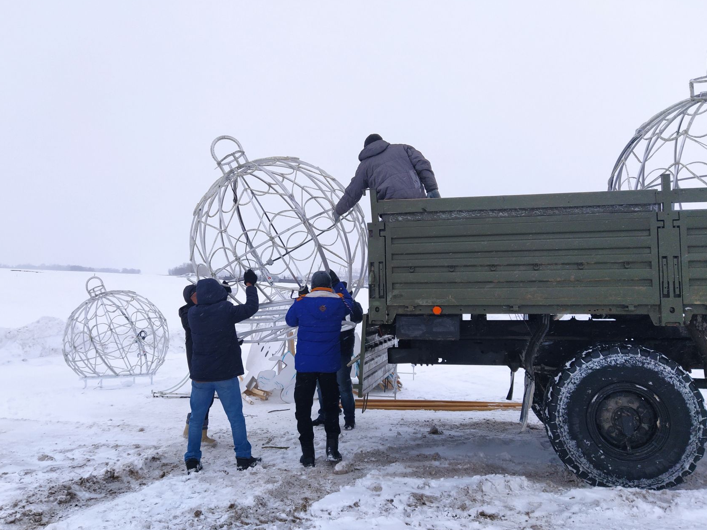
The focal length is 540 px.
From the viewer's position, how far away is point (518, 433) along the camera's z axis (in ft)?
19.3

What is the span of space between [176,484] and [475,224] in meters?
3.07

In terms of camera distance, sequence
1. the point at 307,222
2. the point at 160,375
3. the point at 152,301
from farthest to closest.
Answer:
the point at 152,301 → the point at 160,375 → the point at 307,222

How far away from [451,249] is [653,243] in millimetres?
1385

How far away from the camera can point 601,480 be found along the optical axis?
3919mm

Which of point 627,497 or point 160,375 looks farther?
point 160,375

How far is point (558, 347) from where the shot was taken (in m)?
4.54

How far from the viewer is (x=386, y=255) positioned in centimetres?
411

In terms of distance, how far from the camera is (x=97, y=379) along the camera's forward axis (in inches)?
429

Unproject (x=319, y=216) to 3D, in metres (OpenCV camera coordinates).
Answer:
(-0.39, -0.56, 6.21)

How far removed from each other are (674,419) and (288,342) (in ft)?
20.3

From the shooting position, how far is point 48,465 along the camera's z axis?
489 cm

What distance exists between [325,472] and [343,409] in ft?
5.36

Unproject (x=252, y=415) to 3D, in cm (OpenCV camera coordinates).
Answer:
(-135, 201, 723)

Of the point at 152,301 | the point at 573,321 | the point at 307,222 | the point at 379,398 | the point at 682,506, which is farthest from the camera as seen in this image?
the point at 152,301

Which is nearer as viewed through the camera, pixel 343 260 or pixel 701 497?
pixel 701 497

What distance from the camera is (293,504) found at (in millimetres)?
3708

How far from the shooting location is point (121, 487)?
4284 millimetres

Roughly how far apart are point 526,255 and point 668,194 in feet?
3.42

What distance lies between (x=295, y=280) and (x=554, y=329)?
125 inches

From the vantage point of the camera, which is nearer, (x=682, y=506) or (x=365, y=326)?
(x=682, y=506)

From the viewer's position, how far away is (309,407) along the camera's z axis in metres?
4.75

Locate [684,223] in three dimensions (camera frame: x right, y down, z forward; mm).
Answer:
(2302, -288, 3816)
